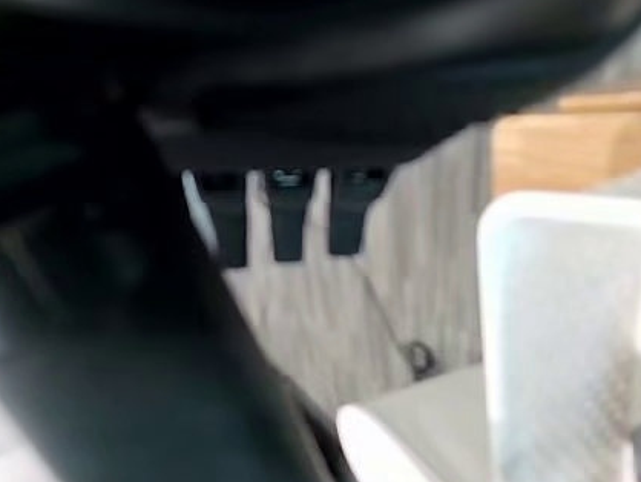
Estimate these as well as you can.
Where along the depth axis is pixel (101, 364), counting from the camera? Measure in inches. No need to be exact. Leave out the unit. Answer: 2
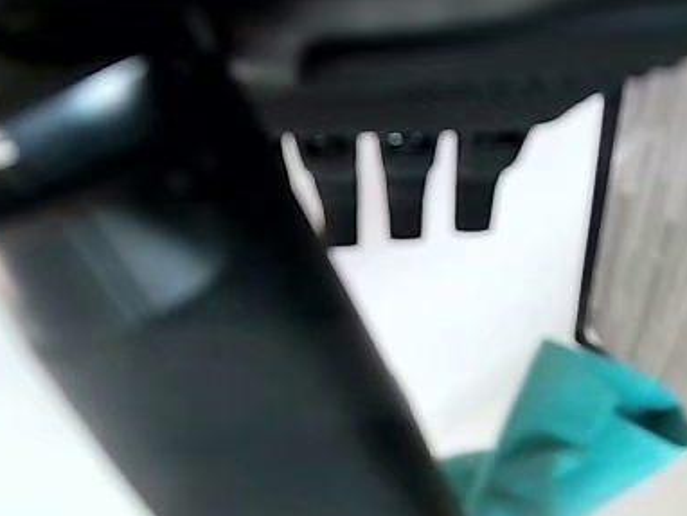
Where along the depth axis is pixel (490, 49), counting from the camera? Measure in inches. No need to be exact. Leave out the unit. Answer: 2
